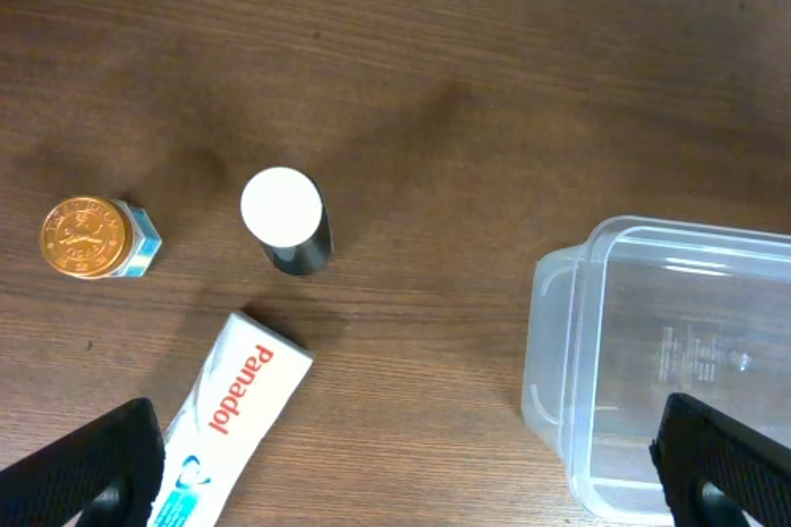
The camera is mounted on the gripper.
**Question:** So which is further, the gold-lidded jar at (x=94, y=238) or the white cap at (x=283, y=219)?
**Answer:** The gold-lidded jar.

**Question:** Set the gripper width for the gold-lidded jar at (x=94, y=238): how wide is it in inches?
**Answer:** 1.5 inches.

**Question:** Grasp planning: width of the white cap at (x=283, y=219) in inches?
**Answer:** 1.2 inches.

